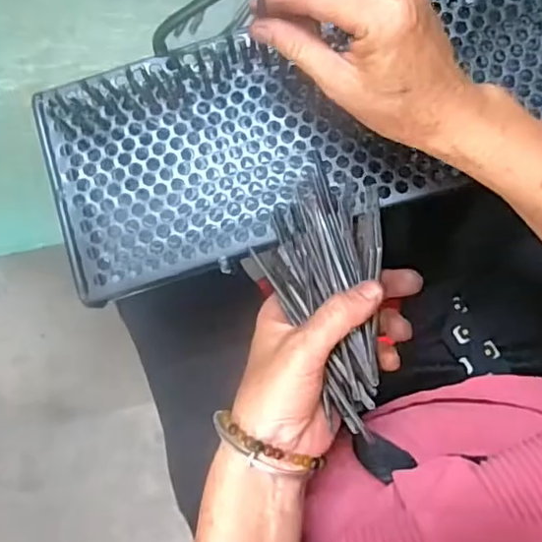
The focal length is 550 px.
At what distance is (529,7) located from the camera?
0.345 m

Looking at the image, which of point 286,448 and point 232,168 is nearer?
point 286,448

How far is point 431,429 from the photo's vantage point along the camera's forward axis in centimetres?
40.8

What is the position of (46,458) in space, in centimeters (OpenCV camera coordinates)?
(-41.9, 34.3, 108.3)

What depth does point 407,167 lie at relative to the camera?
0.348 m

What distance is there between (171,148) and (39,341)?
2.465 ft

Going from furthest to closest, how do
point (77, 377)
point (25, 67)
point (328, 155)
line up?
point (77, 377), point (25, 67), point (328, 155)

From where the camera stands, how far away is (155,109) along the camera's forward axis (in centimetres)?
35.0

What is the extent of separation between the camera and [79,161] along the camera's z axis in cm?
35.3

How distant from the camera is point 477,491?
10.70 inches

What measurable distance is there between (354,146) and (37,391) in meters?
0.927

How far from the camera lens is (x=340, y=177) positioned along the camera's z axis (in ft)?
1.139

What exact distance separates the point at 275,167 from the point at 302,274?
0.238 ft

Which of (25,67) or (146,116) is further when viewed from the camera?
(25,67)

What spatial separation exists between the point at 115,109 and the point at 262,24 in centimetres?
11.8

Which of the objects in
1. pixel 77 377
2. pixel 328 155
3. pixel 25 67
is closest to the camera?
pixel 328 155

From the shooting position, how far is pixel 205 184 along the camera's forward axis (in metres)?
0.353

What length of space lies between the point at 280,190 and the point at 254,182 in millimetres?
18

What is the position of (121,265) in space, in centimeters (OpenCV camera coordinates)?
(-9.5, -0.5, 35.2)

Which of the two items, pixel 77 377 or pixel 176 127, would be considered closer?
pixel 176 127

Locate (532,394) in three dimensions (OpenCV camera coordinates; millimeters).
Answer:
(184, 85, 412)

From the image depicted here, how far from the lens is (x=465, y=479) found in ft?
0.930
